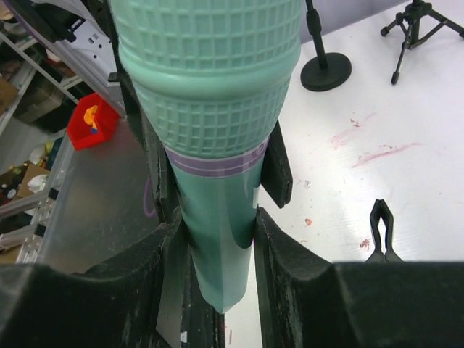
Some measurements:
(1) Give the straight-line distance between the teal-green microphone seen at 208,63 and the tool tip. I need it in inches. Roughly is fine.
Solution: 4 in in a straight line.
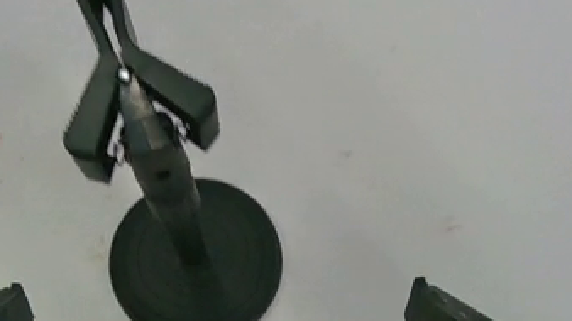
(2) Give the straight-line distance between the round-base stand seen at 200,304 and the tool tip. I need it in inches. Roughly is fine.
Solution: 11 in in a straight line.
